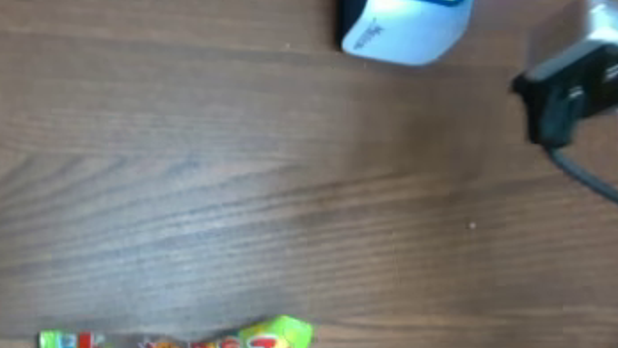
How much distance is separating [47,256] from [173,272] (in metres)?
0.087

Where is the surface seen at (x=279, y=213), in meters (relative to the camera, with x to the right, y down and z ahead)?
(-0.024, 0.031, 0.442)

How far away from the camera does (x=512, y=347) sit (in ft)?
1.653

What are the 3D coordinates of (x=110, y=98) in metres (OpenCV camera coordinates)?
(-0.144, -0.055, 0.407)

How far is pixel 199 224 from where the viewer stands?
0.414 metres

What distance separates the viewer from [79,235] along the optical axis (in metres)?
0.376

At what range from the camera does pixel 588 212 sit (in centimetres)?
57.2

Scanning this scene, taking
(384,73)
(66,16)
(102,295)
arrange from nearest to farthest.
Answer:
(102,295) < (66,16) < (384,73)

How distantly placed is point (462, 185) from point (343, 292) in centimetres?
14.9

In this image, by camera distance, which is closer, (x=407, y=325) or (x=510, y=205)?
(x=407, y=325)

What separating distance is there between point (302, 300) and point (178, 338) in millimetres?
99

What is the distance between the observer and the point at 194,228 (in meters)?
0.411

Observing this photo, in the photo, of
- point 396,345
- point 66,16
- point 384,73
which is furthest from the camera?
point 384,73

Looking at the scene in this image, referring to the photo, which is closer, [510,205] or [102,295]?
[102,295]

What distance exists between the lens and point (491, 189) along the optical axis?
531 millimetres

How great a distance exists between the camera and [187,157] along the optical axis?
1.382ft

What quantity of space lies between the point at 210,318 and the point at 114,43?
0.214 m

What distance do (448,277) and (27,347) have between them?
0.331 metres

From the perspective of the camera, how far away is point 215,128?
436 mm

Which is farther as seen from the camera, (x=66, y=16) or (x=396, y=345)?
(x=396, y=345)

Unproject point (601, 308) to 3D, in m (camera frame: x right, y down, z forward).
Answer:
(0.260, 0.122, 0.553)

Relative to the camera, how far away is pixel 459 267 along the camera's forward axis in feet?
1.638

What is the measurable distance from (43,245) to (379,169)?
0.882 ft
